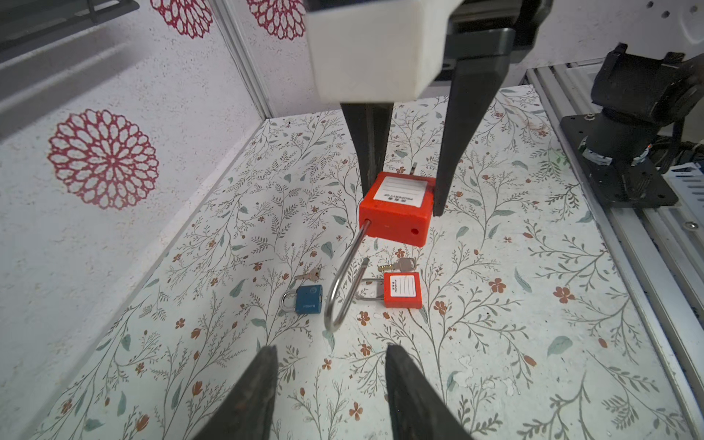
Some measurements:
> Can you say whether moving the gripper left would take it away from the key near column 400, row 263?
Yes
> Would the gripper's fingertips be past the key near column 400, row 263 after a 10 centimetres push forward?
No
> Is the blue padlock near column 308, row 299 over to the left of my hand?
Yes
